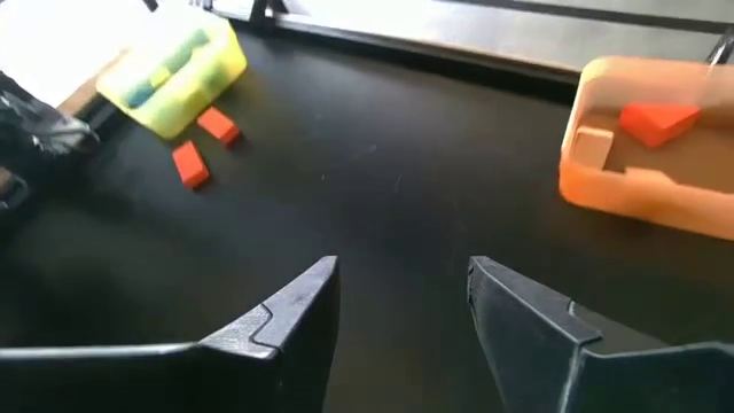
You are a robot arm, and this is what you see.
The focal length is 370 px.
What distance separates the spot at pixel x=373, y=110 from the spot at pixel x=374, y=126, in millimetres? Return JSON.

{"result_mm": 28}

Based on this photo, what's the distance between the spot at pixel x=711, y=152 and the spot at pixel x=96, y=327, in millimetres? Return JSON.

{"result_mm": 652}

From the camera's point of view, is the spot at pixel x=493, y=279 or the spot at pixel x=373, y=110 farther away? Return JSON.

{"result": "spot at pixel x=373, y=110"}

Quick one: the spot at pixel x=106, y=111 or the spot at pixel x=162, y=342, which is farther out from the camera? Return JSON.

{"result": "spot at pixel x=106, y=111"}

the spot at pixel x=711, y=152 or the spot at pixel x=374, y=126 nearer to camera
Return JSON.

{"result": "spot at pixel x=711, y=152"}

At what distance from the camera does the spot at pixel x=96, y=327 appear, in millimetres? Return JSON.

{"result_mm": 413}

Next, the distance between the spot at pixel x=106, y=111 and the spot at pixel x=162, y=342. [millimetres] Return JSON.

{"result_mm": 409}

